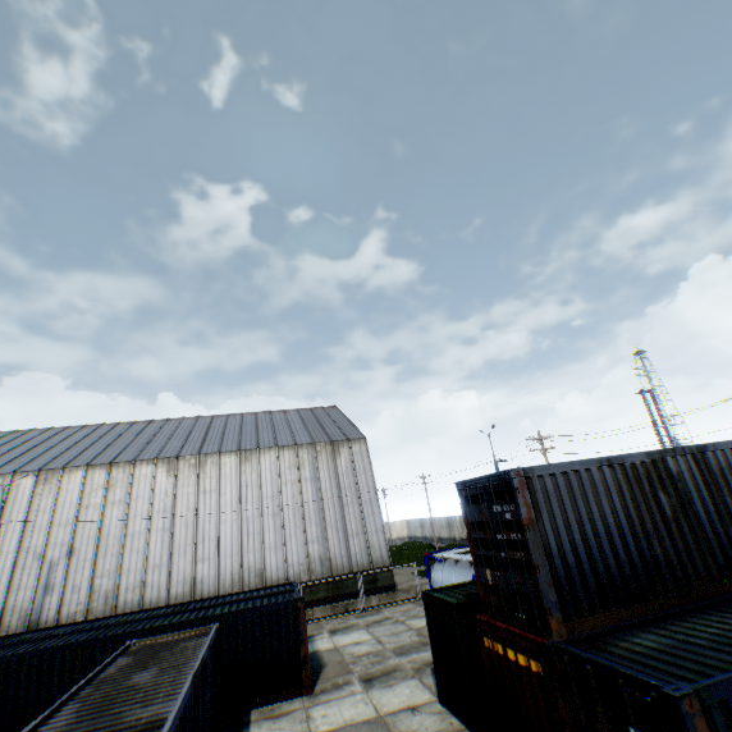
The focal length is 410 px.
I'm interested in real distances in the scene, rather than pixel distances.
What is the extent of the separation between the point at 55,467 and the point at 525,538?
105 ft

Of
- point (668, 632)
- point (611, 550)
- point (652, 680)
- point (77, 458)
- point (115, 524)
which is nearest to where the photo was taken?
point (652, 680)

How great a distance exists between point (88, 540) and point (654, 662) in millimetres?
30501

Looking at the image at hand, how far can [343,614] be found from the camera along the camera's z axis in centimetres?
2494

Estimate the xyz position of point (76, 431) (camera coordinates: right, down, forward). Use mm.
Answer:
(-26392, 6070, 37196)

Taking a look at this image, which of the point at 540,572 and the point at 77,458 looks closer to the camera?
the point at 540,572

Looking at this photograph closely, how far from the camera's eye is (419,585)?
26.5 m

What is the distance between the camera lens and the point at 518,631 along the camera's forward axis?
26.7 ft

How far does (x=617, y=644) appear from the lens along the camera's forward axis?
280 inches

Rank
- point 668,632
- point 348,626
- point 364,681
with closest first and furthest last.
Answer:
point 668,632
point 364,681
point 348,626

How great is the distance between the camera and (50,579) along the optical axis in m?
24.8

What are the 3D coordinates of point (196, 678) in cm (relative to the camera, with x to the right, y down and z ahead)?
(-364, 673, 889)

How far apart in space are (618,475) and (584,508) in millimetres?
1241

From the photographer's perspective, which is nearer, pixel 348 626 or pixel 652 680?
pixel 652 680

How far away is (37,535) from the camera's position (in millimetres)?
25857

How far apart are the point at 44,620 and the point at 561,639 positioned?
95.2ft

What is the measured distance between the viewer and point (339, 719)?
12.4m

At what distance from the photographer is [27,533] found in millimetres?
25833

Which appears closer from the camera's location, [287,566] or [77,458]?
[287,566]

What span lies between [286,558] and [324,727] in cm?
1655

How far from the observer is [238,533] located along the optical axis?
28189 millimetres

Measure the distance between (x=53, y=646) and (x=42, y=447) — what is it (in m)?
25.3

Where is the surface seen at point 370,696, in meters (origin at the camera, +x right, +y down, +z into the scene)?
(0.14, 10.87, 13.64)
